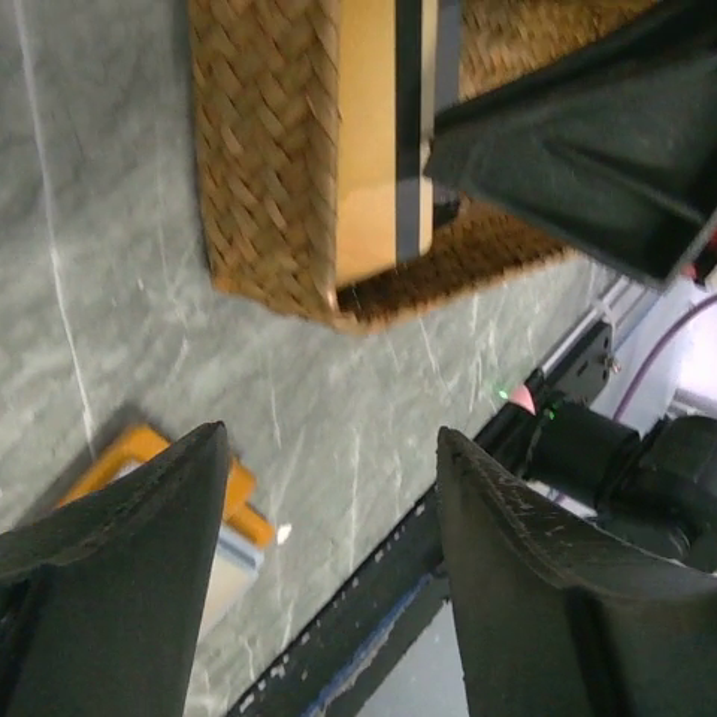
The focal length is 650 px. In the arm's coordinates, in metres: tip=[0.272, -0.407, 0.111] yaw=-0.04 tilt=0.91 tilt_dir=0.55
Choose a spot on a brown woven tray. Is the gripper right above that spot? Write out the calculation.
Brown woven tray: pixel (263, 41)
Spot straight below the gripper: (126, 331)
Gap right in the image ~ 0.028 m
Gap up in the image ~ 0.084 m
Image right, in the arm's axes = (cos(yaw), sin(yaw)) = (cos(-0.04), sin(-0.04)) = (0.999, -0.040)
Image up, in the arm's axes = (-sin(yaw), cos(yaw)) = (0.040, 0.999)
Move = gap right * image right + gap up * image up = 0.028 * (0.999, -0.040) + 0.084 * (0.040, 0.999) = (0.031, 0.083) m
Goal = tip + move = (0.272, -0.407) + (0.031, 0.083) = (0.303, -0.324) m
Length of the move = sqrt(0.031**2 + 0.083**2) = 0.089 m
Lined up (within 0.02 m)? 0.089 >= 0.02, so no
